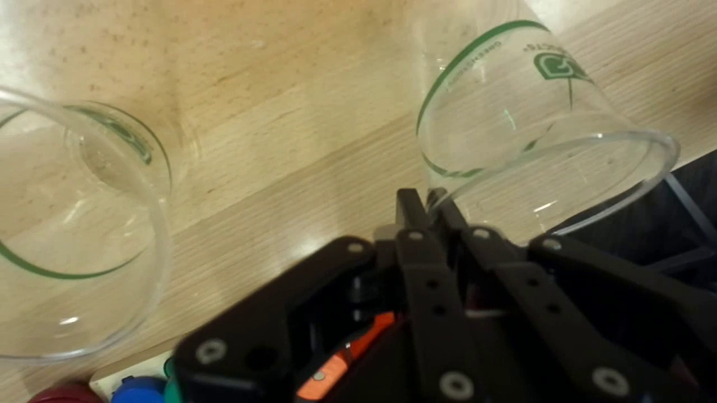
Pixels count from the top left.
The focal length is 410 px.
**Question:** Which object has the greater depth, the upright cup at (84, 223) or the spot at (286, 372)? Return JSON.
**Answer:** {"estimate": "upright cup at (84, 223)"}

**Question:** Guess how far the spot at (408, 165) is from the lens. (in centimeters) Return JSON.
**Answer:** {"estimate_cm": 24.8}

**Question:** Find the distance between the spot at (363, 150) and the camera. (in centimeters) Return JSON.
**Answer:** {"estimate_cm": 24.2}

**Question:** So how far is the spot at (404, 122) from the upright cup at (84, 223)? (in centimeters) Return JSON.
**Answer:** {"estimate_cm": 19.5}

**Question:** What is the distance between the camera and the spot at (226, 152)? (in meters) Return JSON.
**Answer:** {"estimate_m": 0.234}

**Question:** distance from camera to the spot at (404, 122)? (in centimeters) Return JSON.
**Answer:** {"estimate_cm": 23.9}

